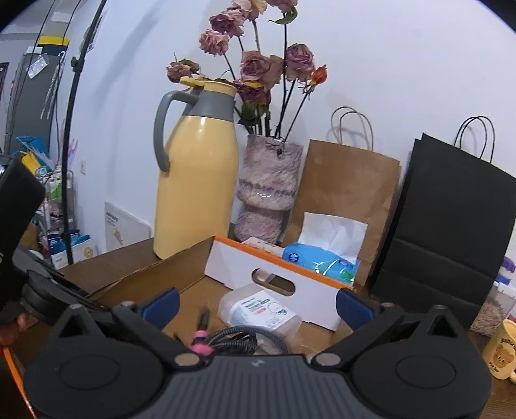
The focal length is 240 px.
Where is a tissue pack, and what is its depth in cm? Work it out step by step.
Position in the image: (321, 261)
Endpoints: (284, 249), (356, 273)
Span in pixels = sqrt((356 - 284)^2 + (273 - 249)^2) = 76 px
True span ≈ 13.4 cm
Distance = focal length * true span / span in pixels = 240 * 13.4 / 76 = 42.3 cm
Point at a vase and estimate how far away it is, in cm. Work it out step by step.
Position in the image: (269, 173)
Endpoints: (255, 237), (277, 141)
Span in pixels = sqrt((277 - 255)^2 + (237 - 141)^2) = 98 px
True span ≈ 21.3 cm
Distance = focal length * true span / span in pixels = 240 * 21.3 / 98 = 52.2 cm
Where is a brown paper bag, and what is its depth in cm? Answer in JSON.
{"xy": [350, 182], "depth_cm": 46.0}
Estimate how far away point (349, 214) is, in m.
0.47
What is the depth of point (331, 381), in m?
0.05
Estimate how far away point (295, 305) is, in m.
0.33
